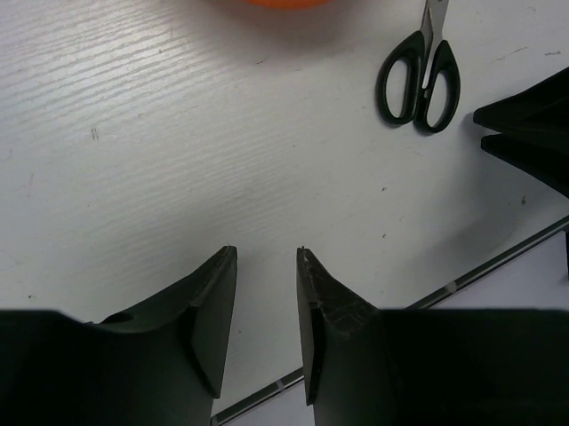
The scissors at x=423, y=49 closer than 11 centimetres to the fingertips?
No.
